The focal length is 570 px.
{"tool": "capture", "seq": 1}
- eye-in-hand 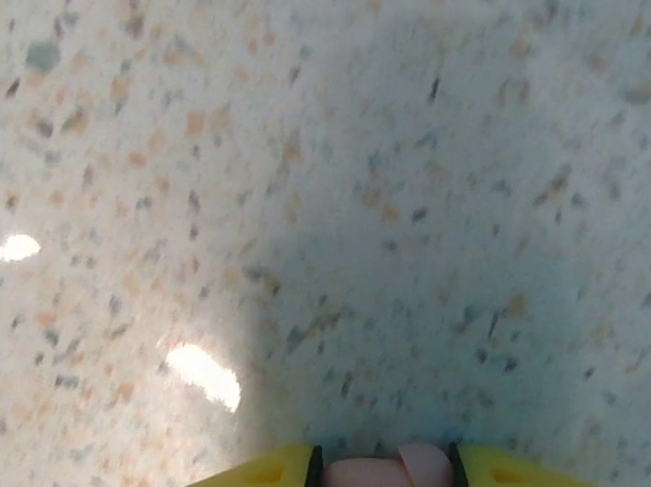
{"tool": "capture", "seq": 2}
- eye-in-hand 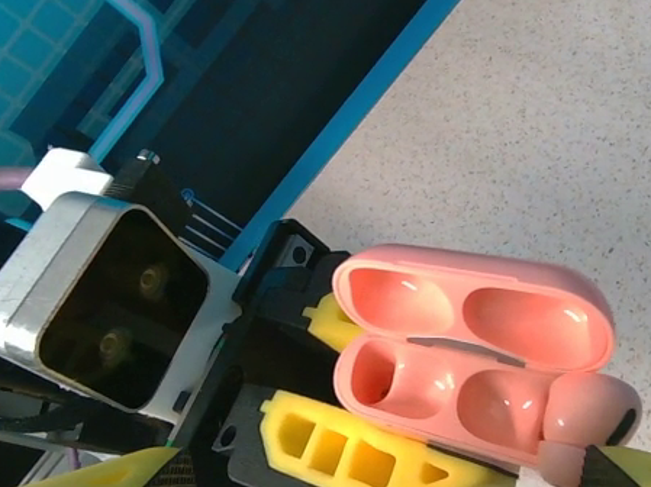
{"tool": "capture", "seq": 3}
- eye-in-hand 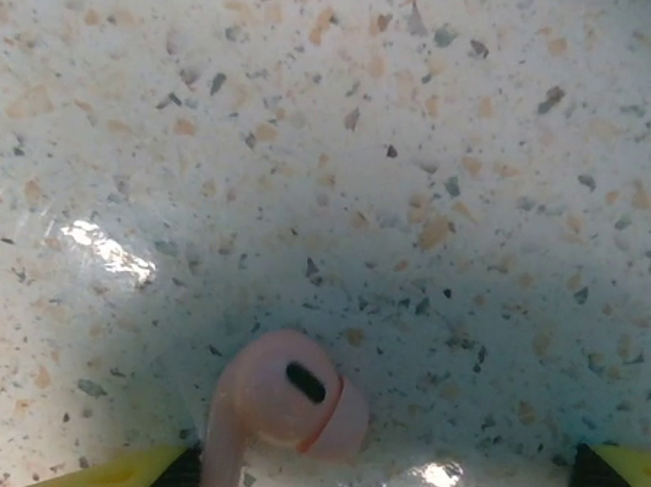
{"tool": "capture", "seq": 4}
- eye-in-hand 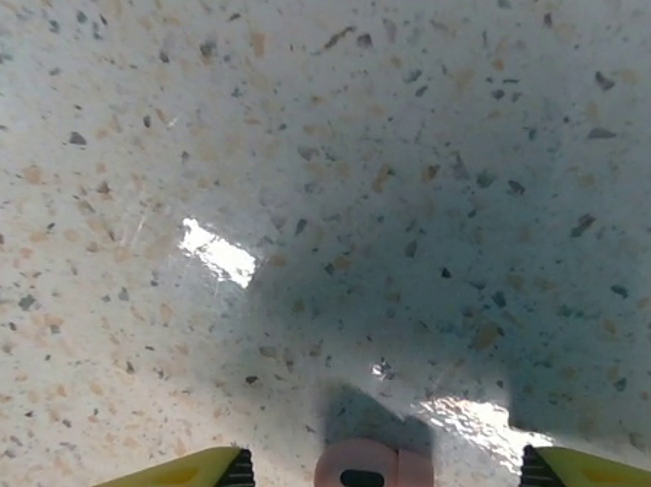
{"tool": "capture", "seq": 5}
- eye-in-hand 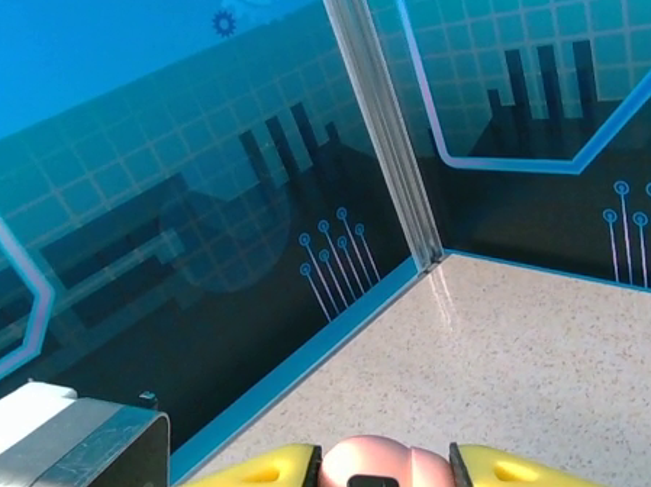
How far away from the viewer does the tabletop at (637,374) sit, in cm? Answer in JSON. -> {"result_cm": 54.4}
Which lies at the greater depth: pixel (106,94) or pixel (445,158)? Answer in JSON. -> {"result": "pixel (445,158)"}
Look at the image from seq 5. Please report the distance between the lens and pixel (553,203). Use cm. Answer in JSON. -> {"result_cm": 71.9}
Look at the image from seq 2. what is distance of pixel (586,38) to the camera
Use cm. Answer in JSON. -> {"result_cm": 55.6}
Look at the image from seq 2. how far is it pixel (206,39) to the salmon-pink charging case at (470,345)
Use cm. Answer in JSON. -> {"result_cm": 66.2}
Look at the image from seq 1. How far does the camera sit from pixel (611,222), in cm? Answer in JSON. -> {"result_cm": 7.8}
